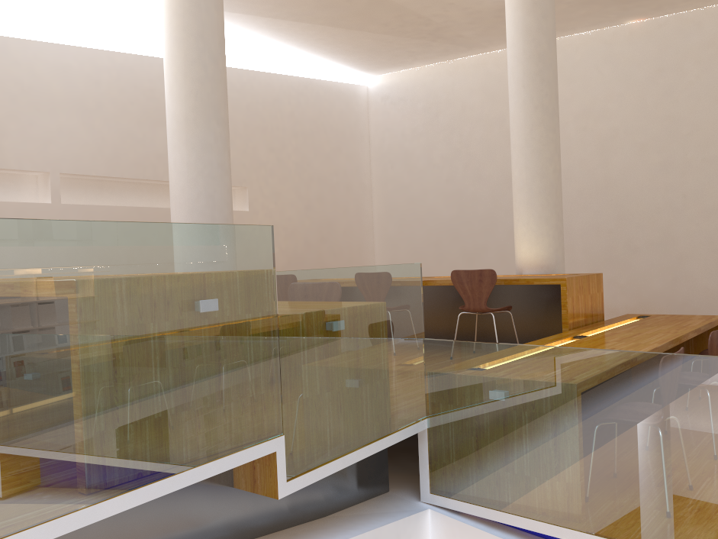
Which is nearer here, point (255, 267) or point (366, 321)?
point (255, 267)

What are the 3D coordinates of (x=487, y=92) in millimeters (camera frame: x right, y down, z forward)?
(1516, -2089, 8000)

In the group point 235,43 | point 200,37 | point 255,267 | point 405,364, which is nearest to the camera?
point 255,267

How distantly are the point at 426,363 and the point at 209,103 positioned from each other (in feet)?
7.98

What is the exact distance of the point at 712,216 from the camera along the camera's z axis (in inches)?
258

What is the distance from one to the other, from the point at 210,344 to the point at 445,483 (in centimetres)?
163

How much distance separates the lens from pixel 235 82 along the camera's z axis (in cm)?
727

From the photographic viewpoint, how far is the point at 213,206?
4602mm

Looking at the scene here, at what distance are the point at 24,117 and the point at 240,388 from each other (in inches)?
168

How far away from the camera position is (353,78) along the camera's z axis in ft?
29.7

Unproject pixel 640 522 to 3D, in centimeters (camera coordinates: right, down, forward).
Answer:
(111, 99, 265)

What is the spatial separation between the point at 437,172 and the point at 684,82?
9.60 ft

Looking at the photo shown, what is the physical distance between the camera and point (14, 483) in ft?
5.41

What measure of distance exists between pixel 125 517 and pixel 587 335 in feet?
11.3

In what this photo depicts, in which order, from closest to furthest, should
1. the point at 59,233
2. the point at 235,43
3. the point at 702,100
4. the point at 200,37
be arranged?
1. the point at 59,233
2. the point at 200,37
3. the point at 702,100
4. the point at 235,43

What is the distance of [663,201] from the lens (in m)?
6.82

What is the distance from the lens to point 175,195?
4.62m

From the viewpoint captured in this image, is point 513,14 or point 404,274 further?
point 513,14

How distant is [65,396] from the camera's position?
177cm

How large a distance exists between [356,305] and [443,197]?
5.74m

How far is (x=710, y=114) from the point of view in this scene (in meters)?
6.53

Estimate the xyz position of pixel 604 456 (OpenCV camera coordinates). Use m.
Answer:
(1.00, 0.76, 2.74)

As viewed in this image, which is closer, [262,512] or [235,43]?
[262,512]
